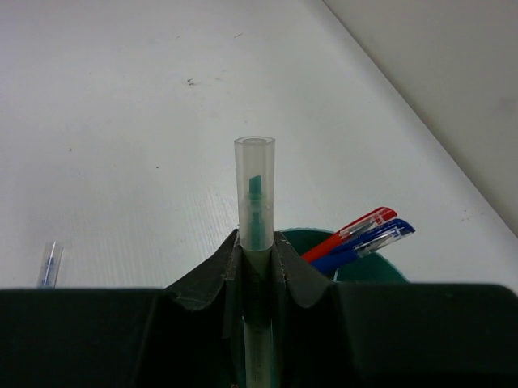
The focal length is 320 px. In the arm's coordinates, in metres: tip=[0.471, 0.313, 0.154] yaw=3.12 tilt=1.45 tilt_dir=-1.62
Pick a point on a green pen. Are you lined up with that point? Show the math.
Green pen: at (255, 194)
Where the gripper would land if it went straight down: (230, 313)
Offset right in the image ~ -0.007 m, after correcting for the viewing angle (in raw pixels, the point is right of the landing spot)
Offset up in the image ~ -0.008 m, after correcting for the viewing angle (in raw pixels, the point is above the landing spot)
Image right, in the arm's axes = (cos(yaw), sin(yaw)) = (cos(3.12), sin(3.12)) = (-1.000, 0.022)
Image up, in the arm's axes = (-sin(yaw), cos(yaw)) = (-0.022, -1.000)
Move = offset right * image right + offset up * image up = -0.007 * (-1.000, 0.022) + (-0.008) * (-0.022, -1.000) = (0.007, 0.008) m
Target = tip + move = (0.471, 0.313) + (0.007, 0.008) = (0.478, 0.321) m
Distance to move = sqrt(0.007**2 + 0.008**2) = 0.011 m
Lined up (within 0.02 m)? 0.011 < 0.02, so yes
